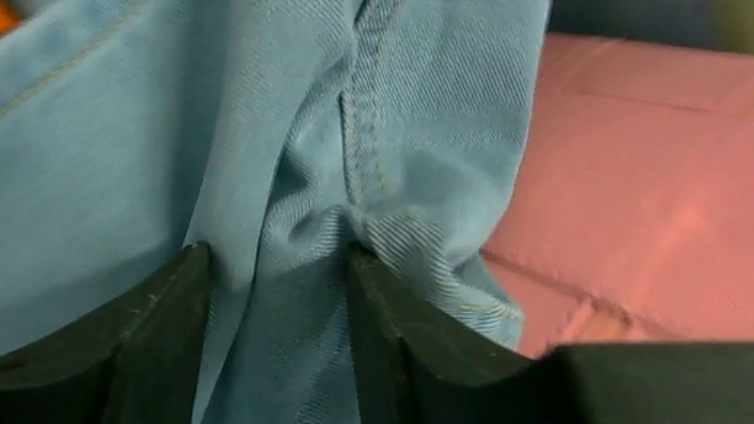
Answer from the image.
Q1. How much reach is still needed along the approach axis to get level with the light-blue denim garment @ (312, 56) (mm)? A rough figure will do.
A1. 21

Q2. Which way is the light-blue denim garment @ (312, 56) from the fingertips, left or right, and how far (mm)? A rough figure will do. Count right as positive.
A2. +9

